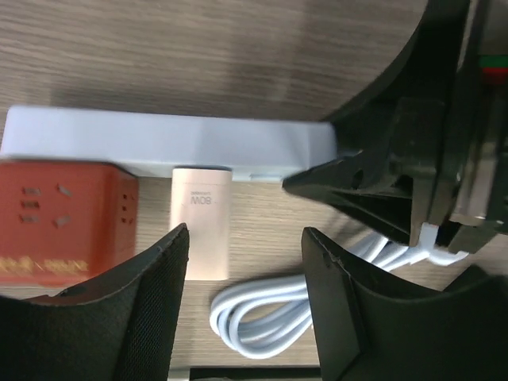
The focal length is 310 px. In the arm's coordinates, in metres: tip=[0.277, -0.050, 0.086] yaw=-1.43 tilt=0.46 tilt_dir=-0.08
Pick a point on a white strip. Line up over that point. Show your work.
White strip: at (167, 139)
Spot straight below the gripper: (236, 173)
Error right in the picture ≈ -0.037 m
Error up in the picture ≈ 0.038 m
Picture right, in the arm's axes = (cos(yaw), sin(yaw)) = (cos(-1.43), sin(-1.43)) = (0.140, -0.990)
Picture up, in the arm's axes = (-sin(yaw), cos(yaw)) = (0.990, 0.140)
Move = error right × picture right + error up × picture up = -0.037 × (0.140, -0.990) + 0.038 × (0.990, 0.140) = (0.032, 0.042) m
Goal = tip + move = (0.277, -0.050) + (0.032, 0.042) = (0.309, -0.008) m
Length of the move = √(0.032² + 0.042²) = 0.053 m
Lined up before the move (within 0.02 m)? 0.053 ≥ 0.02, so no
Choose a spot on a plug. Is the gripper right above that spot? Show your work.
Plug: at (202, 218)
Spot straight below the gripper: (236, 173)
Error right in the picture ≈ -0.021 m
Error up in the picture ≈ 0.003 m
Picture right, in the arm's axes = (cos(yaw), sin(yaw)) = (cos(-1.43), sin(-1.43)) = (0.140, -0.990)
Picture up, in the arm's axes = (-sin(yaw), cos(yaw)) = (0.990, 0.140)
Move = error right × picture right + error up × picture up = -0.021 × (0.140, -0.990) + 0.003 × (0.990, 0.140) = (0.000, 0.021) m
Goal = tip + move = (0.277, -0.050) + (0.000, 0.021) = (0.277, -0.029) m
Length of the move = √(0.000² + 0.021²) = 0.021 m
Lined up (within 0.02 m)? 0.021 ≥ 0.02, so no
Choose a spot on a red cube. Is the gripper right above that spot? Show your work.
Red cube: at (64, 223)
Spot straight below the gripper: (236, 173)
Error right in the picture ≈ -0.082 m
Error up in the picture ≈ 0.009 m (measured in the arm's xy plane; from this camera angle, the point appears below the landing spot)
Picture right, in the arm's axes = (cos(yaw), sin(yaw)) = (cos(-1.43), sin(-1.43)) = (0.140, -0.990)
Picture up, in the arm's axes = (-sin(yaw), cos(yaw)) = (0.990, 0.140)
Move = error right × picture right + error up × picture up = -0.082 × (0.140, -0.990) + 0.009 × (0.990, 0.140) = (-0.003, 0.082) m
Goal = tip + move = (0.277, -0.050) + (-0.003, 0.082) = (0.274, 0.032) m
Length of the move = √((-0.003)² + 0.082²) = 0.082 m
Lined up (within 0.02 m)? 0.082 ≥ 0.02, so no
